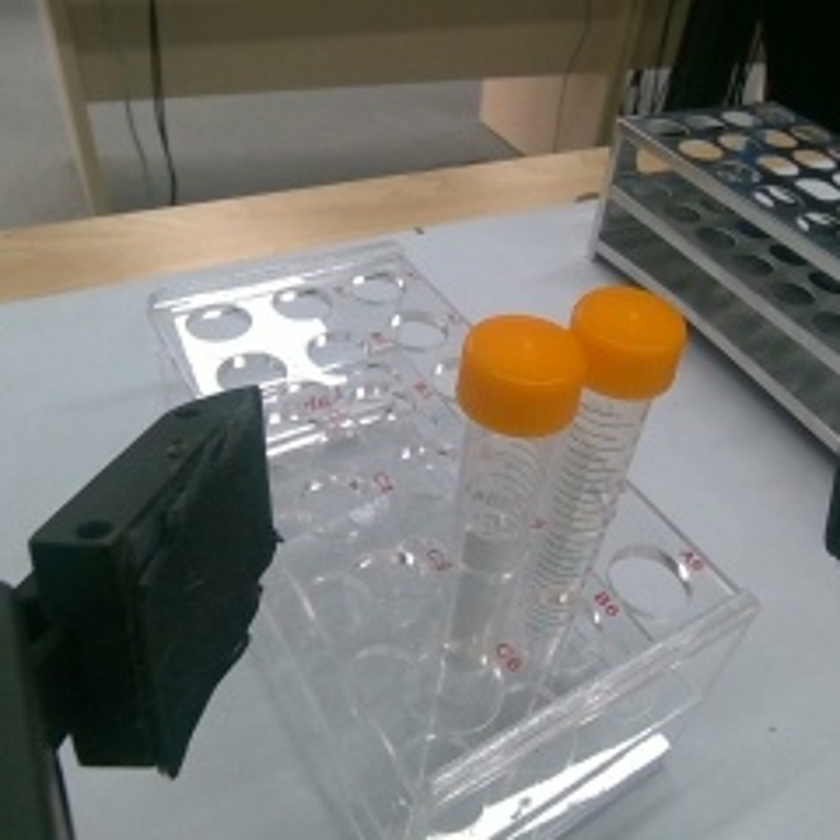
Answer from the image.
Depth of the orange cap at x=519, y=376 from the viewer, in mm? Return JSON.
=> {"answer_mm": 120}
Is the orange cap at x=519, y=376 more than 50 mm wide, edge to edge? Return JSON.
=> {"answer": false}
